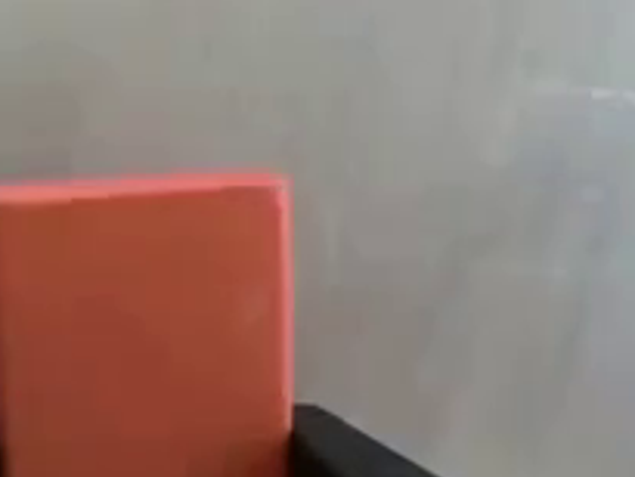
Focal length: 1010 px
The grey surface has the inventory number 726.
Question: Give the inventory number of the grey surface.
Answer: The grey surface's inventory number is 726.

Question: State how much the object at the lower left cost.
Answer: Can't tell from the photo.

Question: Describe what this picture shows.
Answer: A red, block-like object with a flat face sits at the lower left in front of a blurry grey surface, with a dark object partly visible at the bottom.

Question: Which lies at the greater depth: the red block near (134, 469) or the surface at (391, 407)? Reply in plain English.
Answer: The surface at (391, 407), I'd say.

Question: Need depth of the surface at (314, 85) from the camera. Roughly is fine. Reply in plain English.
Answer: Roughly 13 cm.

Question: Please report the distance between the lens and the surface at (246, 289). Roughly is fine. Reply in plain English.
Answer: Approximately 10 cm.

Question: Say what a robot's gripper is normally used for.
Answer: Grasping and moving objects.

